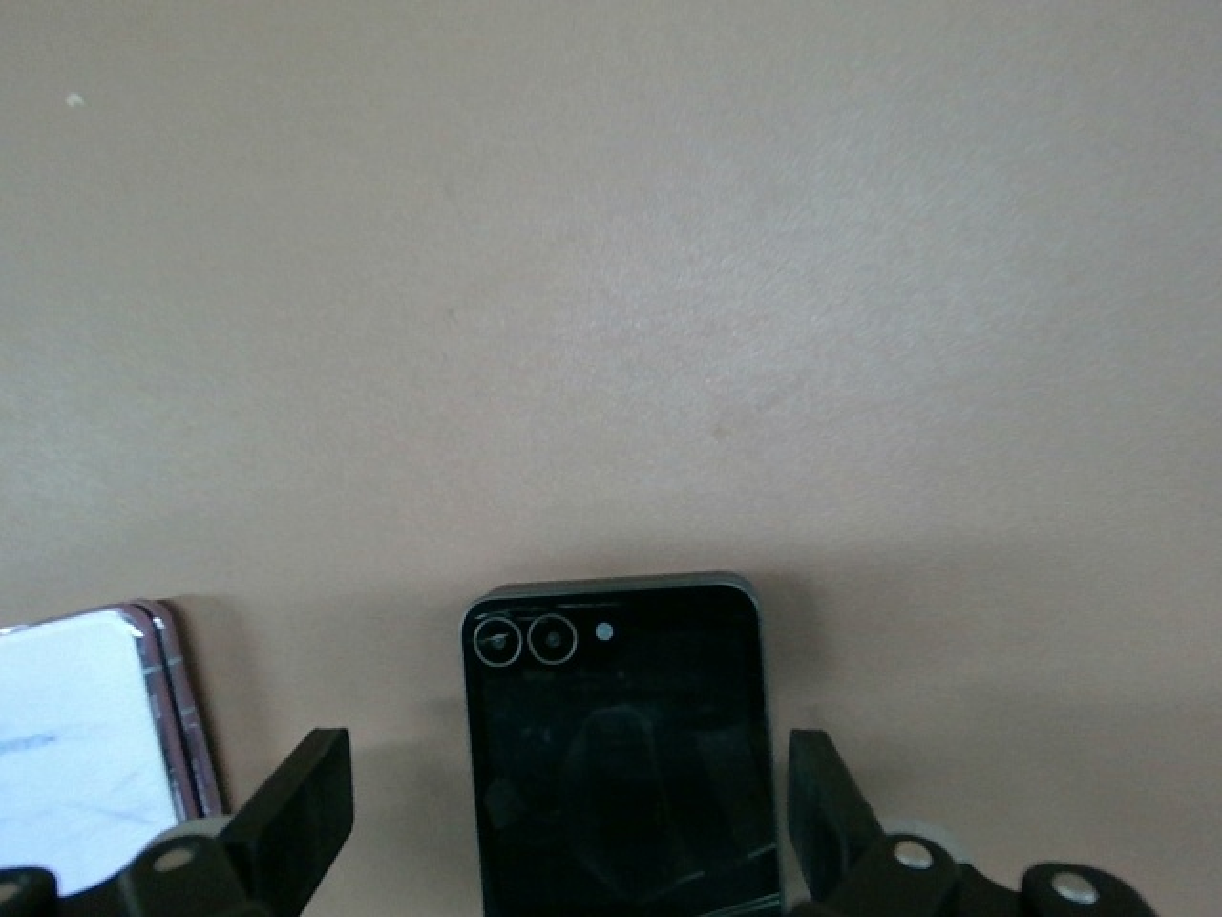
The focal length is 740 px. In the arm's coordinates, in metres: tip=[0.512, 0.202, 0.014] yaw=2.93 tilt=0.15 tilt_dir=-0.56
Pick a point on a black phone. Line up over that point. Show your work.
Black phone: at (615, 755)
Where the gripper would land: (577, 733)
Gap right in the image ≈ 0.009 m
Gap up in the image ≈ -0.005 m
Image right, in the arm's axes = (cos(yaw), sin(yaw)) = (cos(2.93), sin(2.93)) = (-0.978, 0.210)
Image up, in the arm's axes = (-sin(yaw), cos(yaw)) = (-0.210, -0.978)
Move = gap right × image right + gap up × image up = 0.009 × (-0.978, 0.210) + (-0.005) × (-0.210, -0.978) = (-0.008, 0.007) m
New position = tip + move = (0.512, 0.202) + (-0.008, 0.007) = (0.504, 0.209) m
Distance to move = √((-0.008)² + 0.007²) = 0.011 m
Lined up before the move (within 0.02 m)? 0.011 < 0.02, so yes
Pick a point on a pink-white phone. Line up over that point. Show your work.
Pink-white phone: at (86, 736)
Where the gripper would land: (577, 733)
Gap right in the image ≈ -0.126 m
Gap up in the image ≈ -0.005 m
Image right, in the arm's axes = (cos(yaw), sin(yaw)) = (cos(2.93), sin(2.93)) = (-0.978, 0.210)
Image up, in the arm's axes = (-sin(yaw), cos(yaw)) = (-0.210, -0.978)
Move = gap right × image right + gap up × image up = -0.126 × (-0.978, 0.210) + (-0.005) × (-0.210, -0.978) = (0.124, -0.022) m
New position = tip + move = (0.512, 0.202) + (0.124, -0.022) = (0.636, 0.180) m
Distance to move = √(0.124² + (-0.022)²) = 0.126 m
Lined up before the move (within 0.02 m)? 0.126 ≥ 0.02, so no
